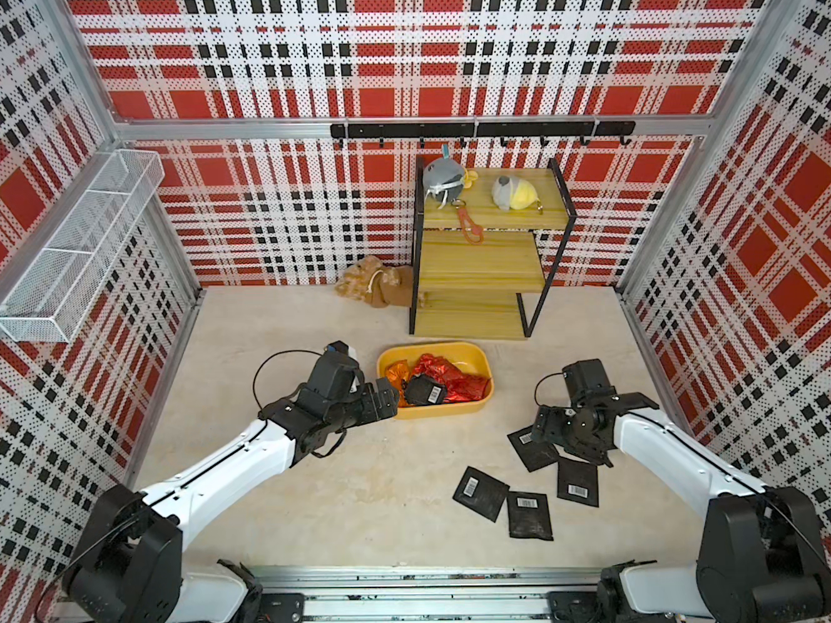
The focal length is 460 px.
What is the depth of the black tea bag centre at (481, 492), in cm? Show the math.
Real span ≈ 9.2 cm
Edges: (459, 481), (503, 503)
Span in pixels = √((503 - 459)² + (503 - 481)²) = 49 px
Distance = focal length · real span / span in pixels = 460 · 9.2 / 49 = 86.4 cm
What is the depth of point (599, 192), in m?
1.068
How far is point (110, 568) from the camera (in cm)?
44.3
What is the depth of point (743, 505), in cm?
43.8
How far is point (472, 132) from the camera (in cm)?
90.7
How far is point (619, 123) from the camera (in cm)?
89.3
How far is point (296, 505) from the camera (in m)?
0.862
